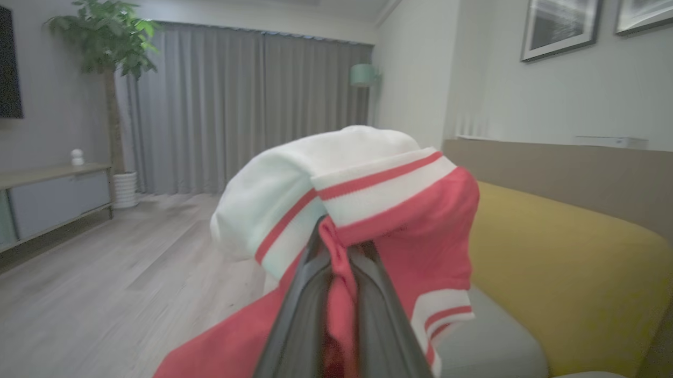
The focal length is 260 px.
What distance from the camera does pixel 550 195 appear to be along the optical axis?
3.418 ft

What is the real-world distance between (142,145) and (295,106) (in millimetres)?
1928

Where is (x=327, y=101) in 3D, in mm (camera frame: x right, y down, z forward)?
(-119, -1151, 3520)

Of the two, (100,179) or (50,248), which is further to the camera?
(100,179)

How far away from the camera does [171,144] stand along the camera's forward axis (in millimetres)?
3267

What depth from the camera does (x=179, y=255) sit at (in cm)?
175.1

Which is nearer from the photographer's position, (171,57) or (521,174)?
(521,174)

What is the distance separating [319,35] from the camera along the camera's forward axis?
329.9 centimetres

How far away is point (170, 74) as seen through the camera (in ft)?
10.248

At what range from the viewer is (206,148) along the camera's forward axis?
3.361 metres

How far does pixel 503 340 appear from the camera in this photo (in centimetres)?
67.0

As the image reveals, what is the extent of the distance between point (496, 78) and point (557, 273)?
146.9 centimetres

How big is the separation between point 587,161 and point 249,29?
345.2cm

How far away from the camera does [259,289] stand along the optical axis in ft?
4.649

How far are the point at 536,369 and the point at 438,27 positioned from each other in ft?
6.967

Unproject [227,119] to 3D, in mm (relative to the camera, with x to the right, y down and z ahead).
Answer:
(-1367, -868, 3338)

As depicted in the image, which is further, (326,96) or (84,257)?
(326,96)

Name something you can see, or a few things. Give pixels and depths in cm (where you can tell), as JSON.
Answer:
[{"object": "tall potted plant", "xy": [108, 39], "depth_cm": 221.0}, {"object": "garment", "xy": [403, 233]}]
